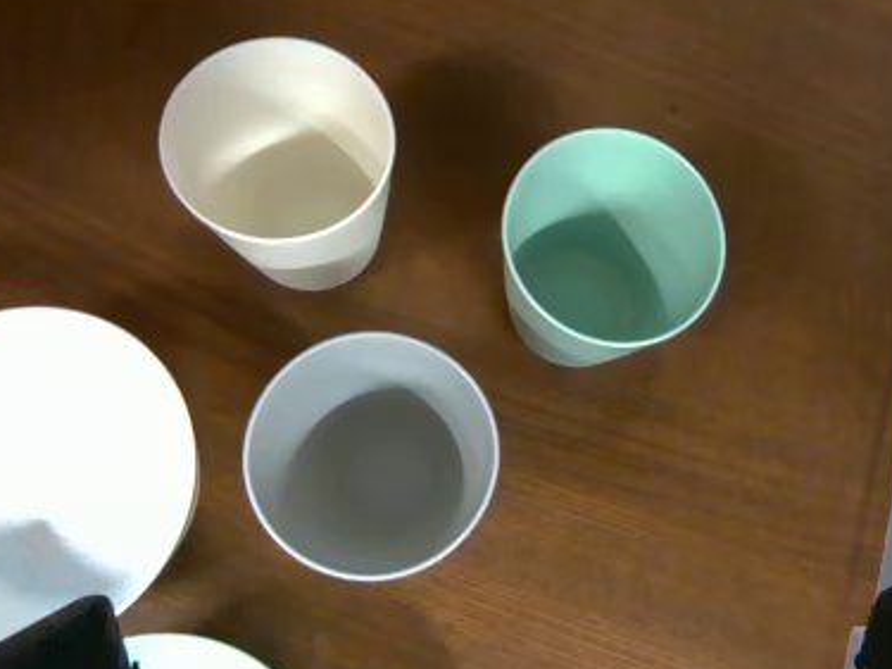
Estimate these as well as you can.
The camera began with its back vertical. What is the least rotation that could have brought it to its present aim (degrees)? 75
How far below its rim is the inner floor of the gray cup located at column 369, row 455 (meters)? 0.081
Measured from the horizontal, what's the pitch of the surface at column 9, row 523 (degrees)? 8
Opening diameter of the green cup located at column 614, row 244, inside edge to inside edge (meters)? 0.072
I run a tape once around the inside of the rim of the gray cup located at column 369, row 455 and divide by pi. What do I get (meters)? 0.072
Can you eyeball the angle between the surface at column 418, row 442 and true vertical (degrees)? 78
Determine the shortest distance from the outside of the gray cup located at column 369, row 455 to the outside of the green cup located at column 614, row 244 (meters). 0.030
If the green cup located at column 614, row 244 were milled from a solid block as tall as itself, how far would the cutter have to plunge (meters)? 0.082
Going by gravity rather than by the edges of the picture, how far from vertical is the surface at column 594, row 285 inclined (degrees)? 79
